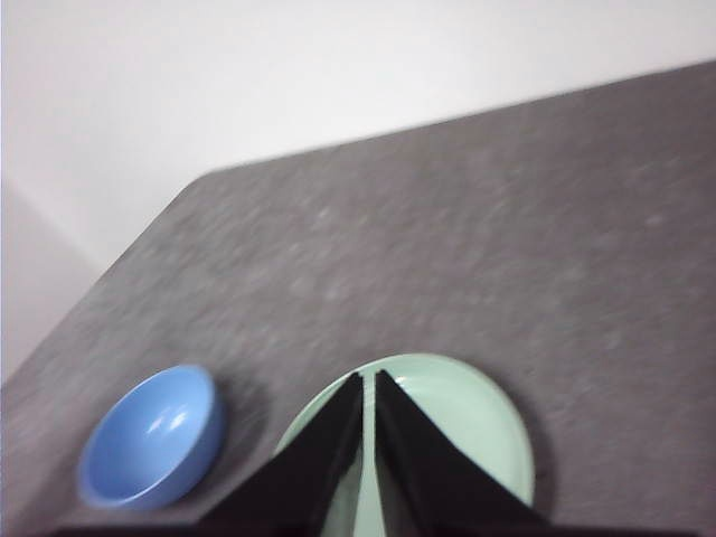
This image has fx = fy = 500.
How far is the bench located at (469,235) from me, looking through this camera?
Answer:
53.8 cm
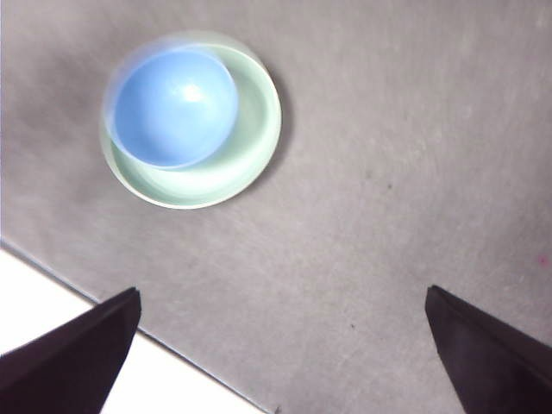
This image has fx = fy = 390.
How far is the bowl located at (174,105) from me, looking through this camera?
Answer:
45.0 cm
